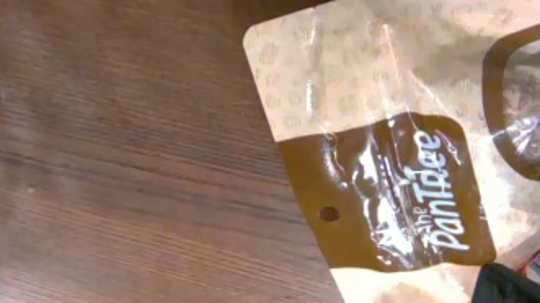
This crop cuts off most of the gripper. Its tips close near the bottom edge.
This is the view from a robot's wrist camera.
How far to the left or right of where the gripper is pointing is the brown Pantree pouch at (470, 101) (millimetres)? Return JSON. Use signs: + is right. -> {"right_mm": 84}
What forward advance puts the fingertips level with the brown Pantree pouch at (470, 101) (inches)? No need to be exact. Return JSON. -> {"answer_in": 3}
